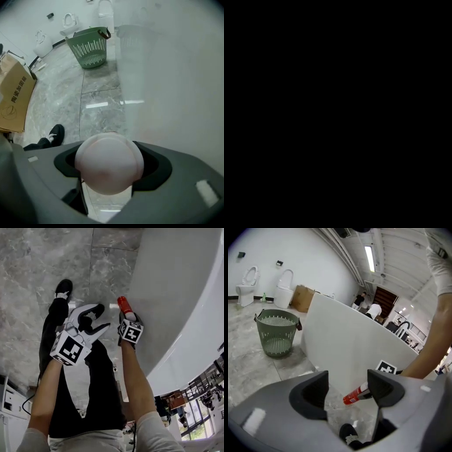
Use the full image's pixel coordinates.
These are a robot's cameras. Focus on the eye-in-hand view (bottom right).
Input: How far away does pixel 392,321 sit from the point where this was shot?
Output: 2712 mm
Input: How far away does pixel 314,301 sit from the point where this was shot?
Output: 457 mm
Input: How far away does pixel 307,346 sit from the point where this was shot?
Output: 579 mm
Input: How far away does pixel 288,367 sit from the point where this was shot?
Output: 441 mm
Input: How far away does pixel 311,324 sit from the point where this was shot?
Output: 504 mm
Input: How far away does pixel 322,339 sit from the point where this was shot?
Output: 455 mm
